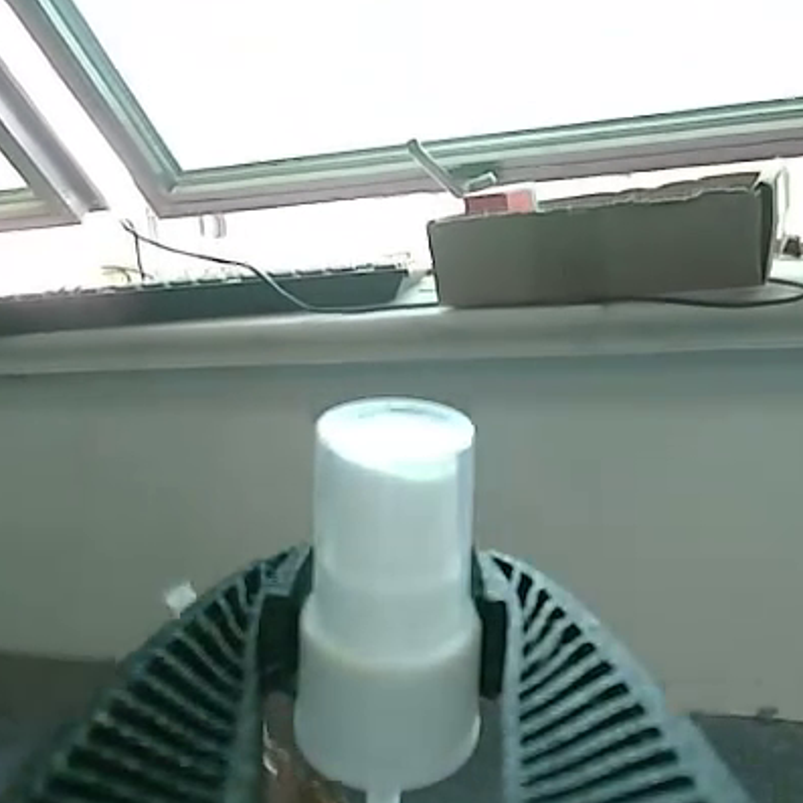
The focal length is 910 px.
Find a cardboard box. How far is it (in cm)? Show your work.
Location: (696, 235)
Opposite edges: (436, 273), (778, 224)
Size in pixels = √((778 − 436)² + (273 − 224)²) = 345 px
Physical size ≈ 17.6 cm
Depth = focal length × physical size / size in pixels = 910 × 17.6 / 345 = 46.4 cm
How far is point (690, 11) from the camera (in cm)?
76.7
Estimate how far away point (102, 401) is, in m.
0.651
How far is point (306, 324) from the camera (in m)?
0.526
